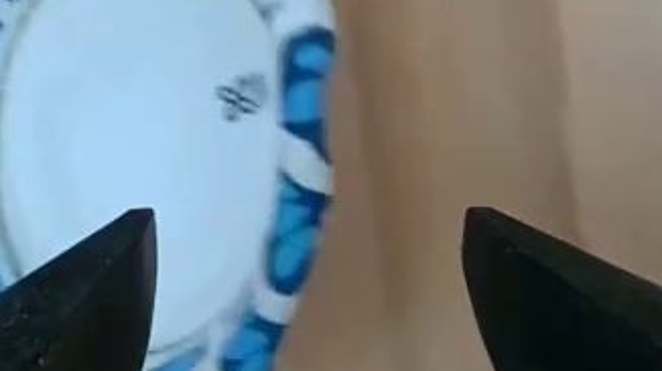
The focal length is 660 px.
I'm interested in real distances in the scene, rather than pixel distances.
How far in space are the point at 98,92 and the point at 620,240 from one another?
0.15 meters

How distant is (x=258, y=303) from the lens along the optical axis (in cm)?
13.1

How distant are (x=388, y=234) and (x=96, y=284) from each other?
98 mm

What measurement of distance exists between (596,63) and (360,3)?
0.06 meters

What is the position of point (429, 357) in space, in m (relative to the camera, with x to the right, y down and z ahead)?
(0.022, 0.040, 0.161)

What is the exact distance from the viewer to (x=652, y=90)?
135 millimetres

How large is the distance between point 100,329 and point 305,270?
0.06m

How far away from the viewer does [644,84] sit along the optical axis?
0.446ft

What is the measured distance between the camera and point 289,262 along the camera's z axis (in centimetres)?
12.6

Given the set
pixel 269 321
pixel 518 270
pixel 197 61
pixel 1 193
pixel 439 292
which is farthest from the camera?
pixel 1 193

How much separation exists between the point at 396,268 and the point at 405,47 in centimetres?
5.3

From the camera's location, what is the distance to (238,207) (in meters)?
0.18

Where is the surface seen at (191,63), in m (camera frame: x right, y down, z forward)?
(-0.041, -0.035, 0.186)

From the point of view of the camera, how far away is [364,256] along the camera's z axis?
167 millimetres

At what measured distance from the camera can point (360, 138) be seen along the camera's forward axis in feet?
0.54

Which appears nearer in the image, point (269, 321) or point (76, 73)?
point (269, 321)

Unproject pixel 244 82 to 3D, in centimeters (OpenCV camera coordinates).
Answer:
(-2.4, -2.8, 17.8)

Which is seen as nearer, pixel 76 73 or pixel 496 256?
pixel 496 256

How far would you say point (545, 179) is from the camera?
0.15m

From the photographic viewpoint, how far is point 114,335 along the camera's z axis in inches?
3.20

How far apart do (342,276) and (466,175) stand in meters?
0.04

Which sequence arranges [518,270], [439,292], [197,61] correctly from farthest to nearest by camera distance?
1. [197,61]
2. [439,292]
3. [518,270]

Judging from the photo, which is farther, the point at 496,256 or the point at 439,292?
the point at 439,292
